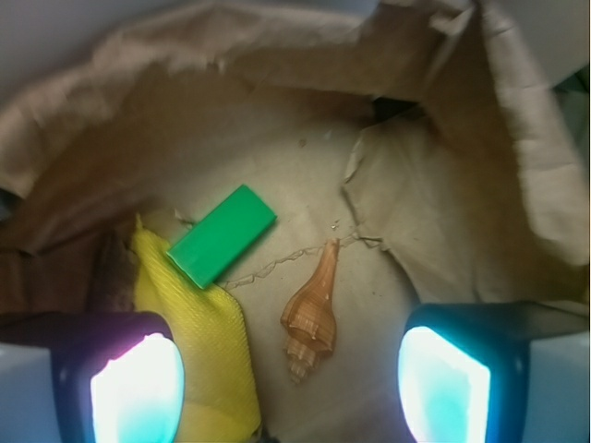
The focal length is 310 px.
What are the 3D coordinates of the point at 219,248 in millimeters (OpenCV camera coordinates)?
(-34, 13, 171)

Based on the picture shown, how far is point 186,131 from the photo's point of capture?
176 mm

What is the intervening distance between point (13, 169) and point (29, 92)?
0.083ft

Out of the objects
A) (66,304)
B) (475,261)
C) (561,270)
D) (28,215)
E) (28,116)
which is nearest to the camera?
(28,116)

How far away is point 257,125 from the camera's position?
7.65 inches

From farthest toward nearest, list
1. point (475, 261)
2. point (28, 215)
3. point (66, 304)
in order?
point (475, 261) > point (66, 304) > point (28, 215)

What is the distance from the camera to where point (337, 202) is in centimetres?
20.2

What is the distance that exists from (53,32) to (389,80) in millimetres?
142

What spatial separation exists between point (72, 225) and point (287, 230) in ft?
0.420

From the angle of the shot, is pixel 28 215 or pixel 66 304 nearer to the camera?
pixel 28 215

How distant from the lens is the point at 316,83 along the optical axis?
0.151m

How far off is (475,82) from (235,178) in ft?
0.449

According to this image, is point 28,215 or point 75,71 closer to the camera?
point 75,71

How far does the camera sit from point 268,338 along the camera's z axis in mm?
182

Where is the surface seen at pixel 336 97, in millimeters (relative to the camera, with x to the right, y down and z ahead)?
(36, -84, 196)

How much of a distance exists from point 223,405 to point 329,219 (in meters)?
0.122

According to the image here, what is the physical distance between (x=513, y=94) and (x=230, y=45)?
107mm

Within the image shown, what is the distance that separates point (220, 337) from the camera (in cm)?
15.3

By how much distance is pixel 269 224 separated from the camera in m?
0.181

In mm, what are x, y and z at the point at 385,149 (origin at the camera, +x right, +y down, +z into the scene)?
(70, -51, 202)

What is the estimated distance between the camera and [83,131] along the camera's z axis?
9.8 centimetres

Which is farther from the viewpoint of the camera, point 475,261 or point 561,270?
point 475,261

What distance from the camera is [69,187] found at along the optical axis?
151mm
